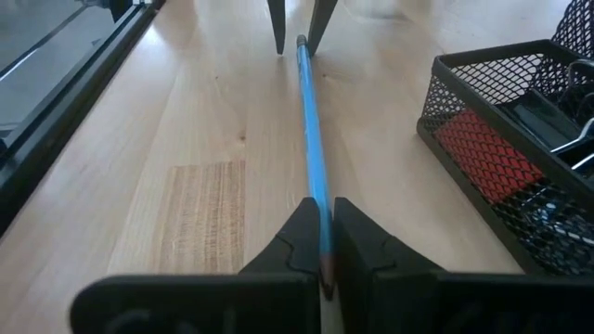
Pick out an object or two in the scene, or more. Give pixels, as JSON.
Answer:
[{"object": "red block", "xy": [487, 151]}]

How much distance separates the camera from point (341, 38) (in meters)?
0.18

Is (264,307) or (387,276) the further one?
(387,276)

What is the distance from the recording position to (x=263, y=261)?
0.204ft

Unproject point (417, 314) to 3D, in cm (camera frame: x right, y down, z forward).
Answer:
(1.7, 2.1, 4.3)

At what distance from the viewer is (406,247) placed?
0.225 feet

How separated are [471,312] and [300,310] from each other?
20mm

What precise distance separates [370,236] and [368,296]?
1.6cm

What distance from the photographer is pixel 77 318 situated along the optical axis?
36 mm

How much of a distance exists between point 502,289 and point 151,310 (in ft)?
0.13

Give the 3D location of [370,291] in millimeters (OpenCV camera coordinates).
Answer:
(15, 26, 61)

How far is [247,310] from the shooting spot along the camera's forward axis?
0.115ft

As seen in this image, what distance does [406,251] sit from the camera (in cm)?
6.6

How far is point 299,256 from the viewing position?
2.52 inches

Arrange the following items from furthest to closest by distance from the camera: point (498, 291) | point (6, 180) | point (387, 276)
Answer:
point (6, 180) > point (387, 276) > point (498, 291)

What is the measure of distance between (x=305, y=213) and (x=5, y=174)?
11.8 centimetres

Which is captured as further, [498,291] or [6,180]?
[6,180]

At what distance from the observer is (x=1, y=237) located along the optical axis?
0.329ft
